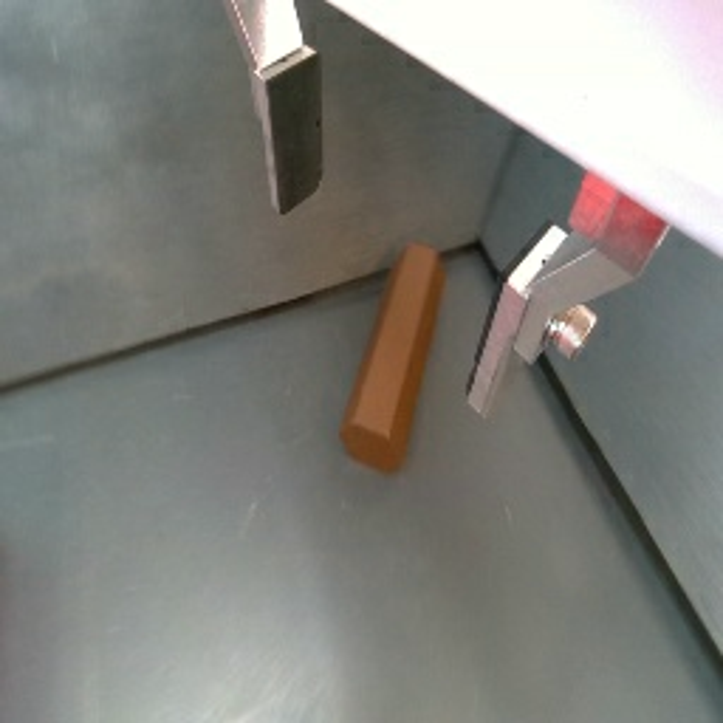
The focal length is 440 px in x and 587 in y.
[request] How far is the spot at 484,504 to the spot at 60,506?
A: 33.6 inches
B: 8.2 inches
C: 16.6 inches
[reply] B
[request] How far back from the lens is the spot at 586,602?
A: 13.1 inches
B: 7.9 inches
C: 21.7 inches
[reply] B
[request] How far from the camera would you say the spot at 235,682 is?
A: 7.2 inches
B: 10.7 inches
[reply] A
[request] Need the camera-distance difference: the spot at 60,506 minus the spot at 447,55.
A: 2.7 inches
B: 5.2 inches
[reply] B
